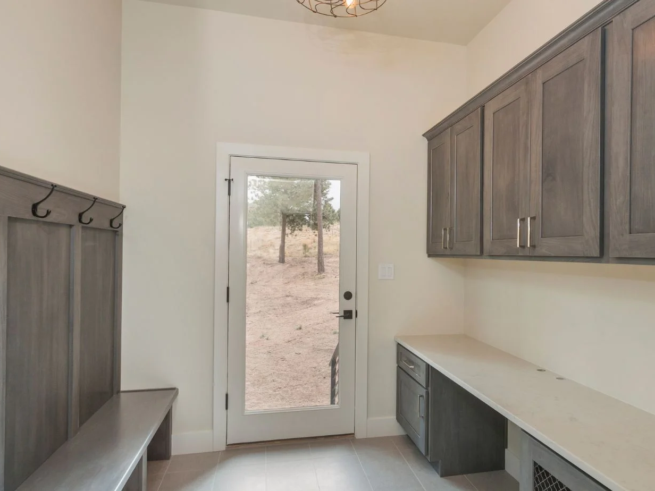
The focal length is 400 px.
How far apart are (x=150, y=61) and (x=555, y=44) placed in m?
2.55

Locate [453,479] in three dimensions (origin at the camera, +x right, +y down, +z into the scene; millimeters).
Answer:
(789, 1454, 2438)

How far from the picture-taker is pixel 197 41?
293cm

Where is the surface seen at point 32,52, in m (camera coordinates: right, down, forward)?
(-1.26, -0.83, 1.84)

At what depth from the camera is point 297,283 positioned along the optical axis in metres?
3.02

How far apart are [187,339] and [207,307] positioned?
0.82 feet

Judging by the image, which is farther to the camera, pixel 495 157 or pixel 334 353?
pixel 334 353

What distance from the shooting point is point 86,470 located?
1832 mm

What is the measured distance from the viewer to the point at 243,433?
2.92 m

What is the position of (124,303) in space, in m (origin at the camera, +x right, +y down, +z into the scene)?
(-1.37, 0.39, 2.86)

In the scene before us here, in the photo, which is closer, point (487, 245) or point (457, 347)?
point (487, 245)

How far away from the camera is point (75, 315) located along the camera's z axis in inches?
84.6

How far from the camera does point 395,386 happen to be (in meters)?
3.10

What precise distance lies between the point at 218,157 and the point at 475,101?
1.77m

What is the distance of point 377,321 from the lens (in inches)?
122

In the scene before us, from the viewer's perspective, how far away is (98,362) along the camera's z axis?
2502 mm

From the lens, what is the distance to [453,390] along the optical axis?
98.0 inches

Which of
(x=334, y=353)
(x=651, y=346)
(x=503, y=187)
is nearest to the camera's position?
(x=651, y=346)

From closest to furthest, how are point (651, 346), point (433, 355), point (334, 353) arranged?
point (651, 346), point (433, 355), point (334, 353)

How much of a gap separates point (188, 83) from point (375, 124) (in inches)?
54.0

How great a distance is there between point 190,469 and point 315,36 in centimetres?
312

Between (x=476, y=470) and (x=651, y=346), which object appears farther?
(x=476, y=470)

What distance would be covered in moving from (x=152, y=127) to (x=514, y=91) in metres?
2.34
